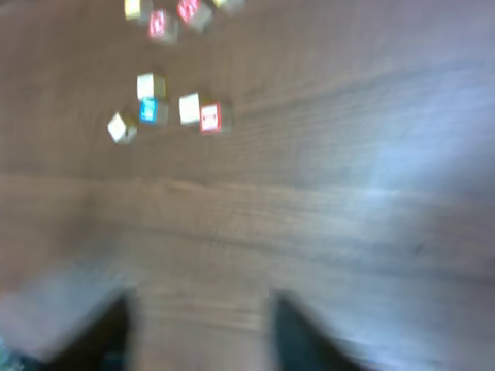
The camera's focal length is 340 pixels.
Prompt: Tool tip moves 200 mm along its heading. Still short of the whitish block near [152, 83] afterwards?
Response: Yes

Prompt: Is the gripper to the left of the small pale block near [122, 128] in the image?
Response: No

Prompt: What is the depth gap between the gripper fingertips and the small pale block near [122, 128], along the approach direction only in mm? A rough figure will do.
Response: 426 mm

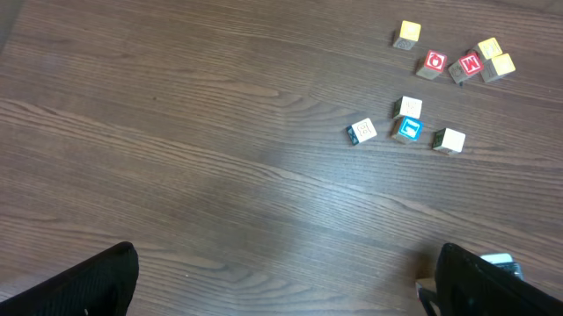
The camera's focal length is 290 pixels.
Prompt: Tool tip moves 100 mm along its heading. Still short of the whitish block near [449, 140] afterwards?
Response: Yes

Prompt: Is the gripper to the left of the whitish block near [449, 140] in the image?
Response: Yes

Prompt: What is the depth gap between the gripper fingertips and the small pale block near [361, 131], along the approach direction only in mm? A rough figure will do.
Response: 332 mm

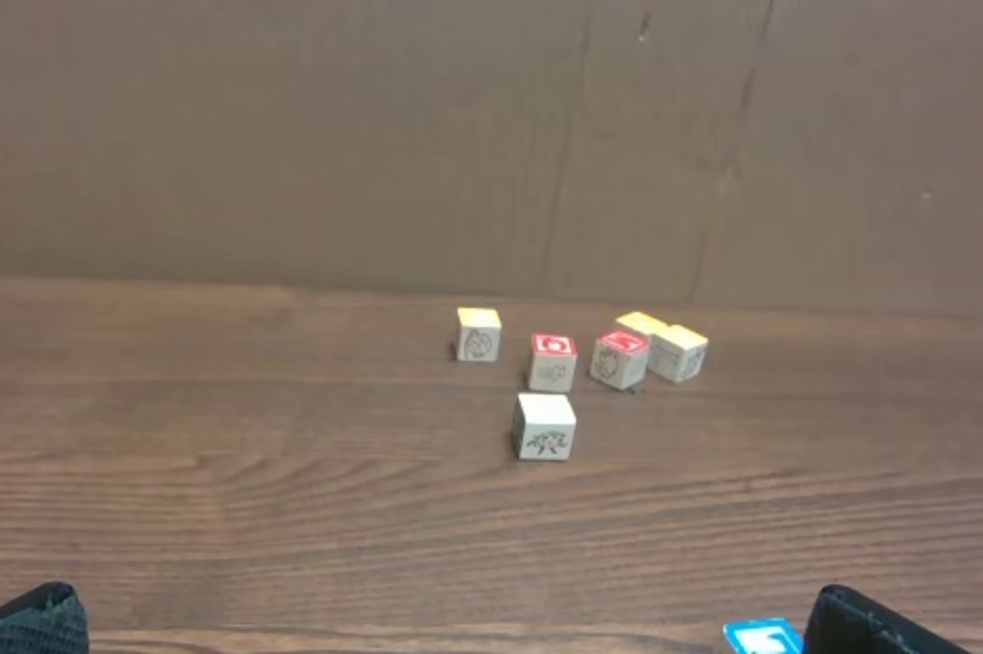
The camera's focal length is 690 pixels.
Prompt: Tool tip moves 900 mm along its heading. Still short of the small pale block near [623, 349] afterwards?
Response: No

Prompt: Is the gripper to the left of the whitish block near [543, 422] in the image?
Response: Yes

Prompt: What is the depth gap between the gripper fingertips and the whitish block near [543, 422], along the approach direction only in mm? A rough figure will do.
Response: 275 mm

